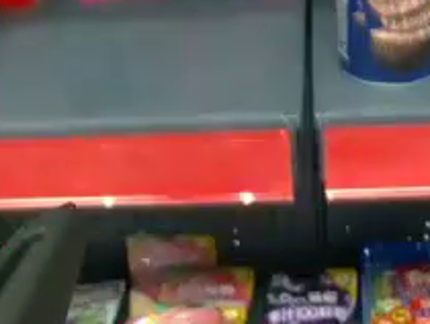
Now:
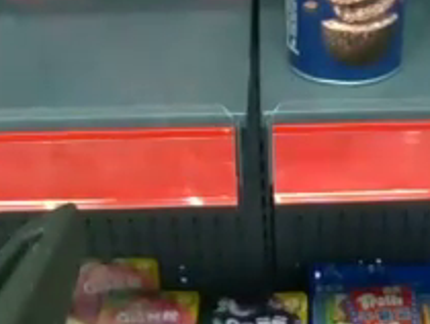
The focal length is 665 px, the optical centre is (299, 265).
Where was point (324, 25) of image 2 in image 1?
[372, 33]
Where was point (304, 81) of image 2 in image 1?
[354, 82]
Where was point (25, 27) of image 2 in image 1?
[98, 33]
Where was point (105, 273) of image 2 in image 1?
[166, 249]
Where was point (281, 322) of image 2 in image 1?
[332, 297]
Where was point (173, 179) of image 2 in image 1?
[230, 177]
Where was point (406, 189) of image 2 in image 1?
out of view
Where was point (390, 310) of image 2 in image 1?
out of view
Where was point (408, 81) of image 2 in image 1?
out of view
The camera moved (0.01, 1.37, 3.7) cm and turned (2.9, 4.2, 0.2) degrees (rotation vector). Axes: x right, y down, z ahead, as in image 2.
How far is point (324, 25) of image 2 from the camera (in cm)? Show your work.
Same point in image 1: (372, 33)
Lens distortion: small
With the camera's turn undone = (372, 33) rotated by (-2.9, -4.2, -0.2) degrees = (321, 71)
Disparity in y = 71 − 25 = 46 px
Pixels from centre = 71 − 265 = -194 px
Depth = (focal length × move down − pixels from centre × move ahead) / disparity = (665 × 1.37 − (-194) × 3.7) / 46 = (911.05 − (-717.8)) / 46 = 1628.85 / 46 = 35.4 cm
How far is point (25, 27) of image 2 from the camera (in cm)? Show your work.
Same point in image 1: (98, 33)
Lens distortion: small
With the camera's turn undone = (98, 33) rotated by (-2.9, -4.2, -0.2) degrees = (47, 66)
Disparity in y = 66 − 27 = 39 px
Pixels from centre = 66 − 265 = -199 px
Depth = (focal length × move down − pixels from centre × move ahead) / disparity = (665 × 1.37 − (-199) × 3.7) / 39 = (911.05 − (-736.3)) / 39 = 1647.35 / 39 = 42.2 cm
